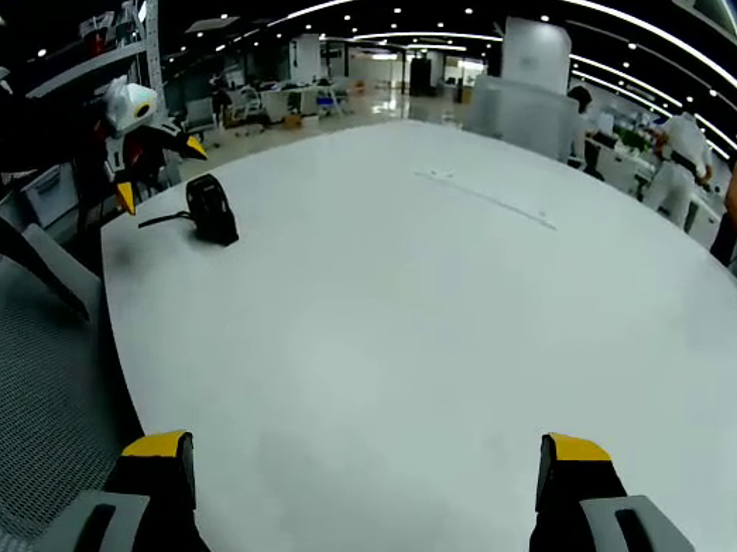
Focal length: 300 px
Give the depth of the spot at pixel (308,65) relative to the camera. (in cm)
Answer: 466.7 cm.
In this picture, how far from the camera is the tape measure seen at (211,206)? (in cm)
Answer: 36.3 cm.
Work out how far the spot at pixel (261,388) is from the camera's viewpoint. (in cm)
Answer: 21.3 cm.
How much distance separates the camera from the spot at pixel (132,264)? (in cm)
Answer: 33.8 cm.
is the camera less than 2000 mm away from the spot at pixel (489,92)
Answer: Yes.
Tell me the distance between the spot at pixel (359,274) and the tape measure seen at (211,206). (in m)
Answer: 0.231 m.
